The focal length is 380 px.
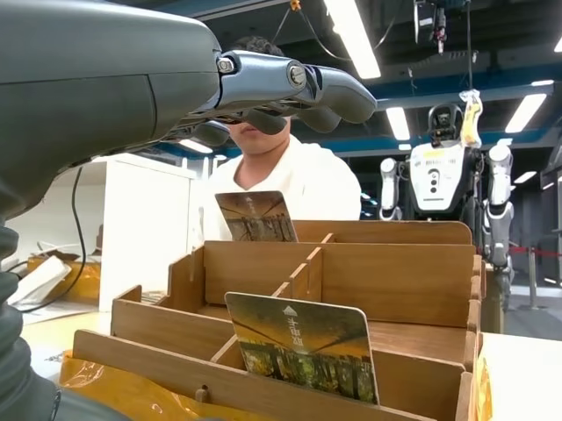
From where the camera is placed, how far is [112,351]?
188mm

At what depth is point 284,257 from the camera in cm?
27.9

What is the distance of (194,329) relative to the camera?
0.20 m

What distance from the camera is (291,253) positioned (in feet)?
0.91

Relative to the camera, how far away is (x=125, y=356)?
184mm

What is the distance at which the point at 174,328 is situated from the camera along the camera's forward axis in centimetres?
20.5

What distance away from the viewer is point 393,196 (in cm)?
204.8

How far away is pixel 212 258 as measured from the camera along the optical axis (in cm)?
30.0

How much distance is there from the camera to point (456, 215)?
1.83 metres
